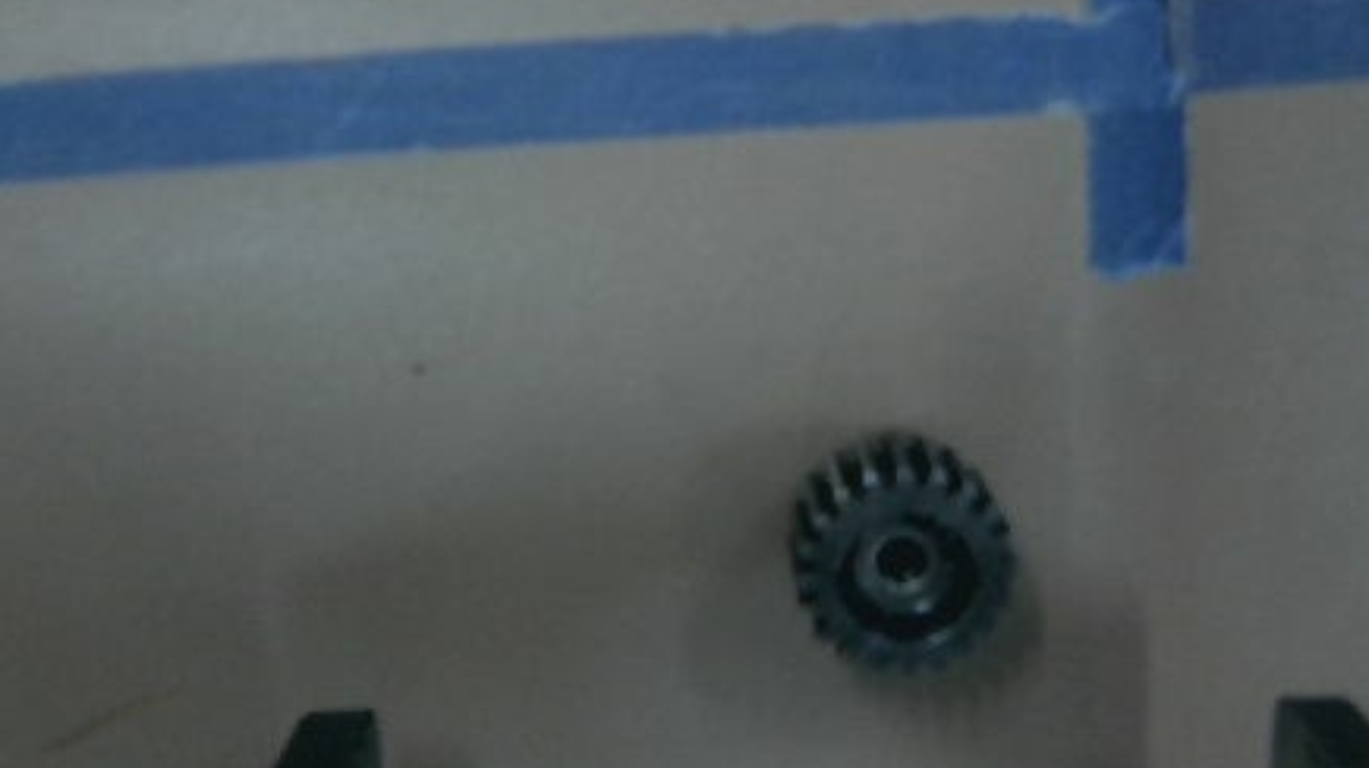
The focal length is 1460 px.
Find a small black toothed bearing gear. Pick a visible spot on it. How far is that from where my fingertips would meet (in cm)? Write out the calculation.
Where the fingertips would meet: pixel (817, 733), depth ≈ 16.0 cm
Small black toothed bearing gear: pixel (901, 533), depth ≈ 14.4 cm
Ahead = object depth − fingertip depth = 14.4 − 16.0 = -1.6 cm
Right of the fingertips ≈ 0.7 cm
Down from the fingertips ≈ -2.5 cm
Distance = √(ahead² + right² + down²) = √((-1.6)² + 0.7² + (-2.5)²) = 3.0 cm
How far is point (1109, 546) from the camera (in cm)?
15.3
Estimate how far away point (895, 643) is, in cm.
14.6
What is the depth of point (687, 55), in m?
0.144
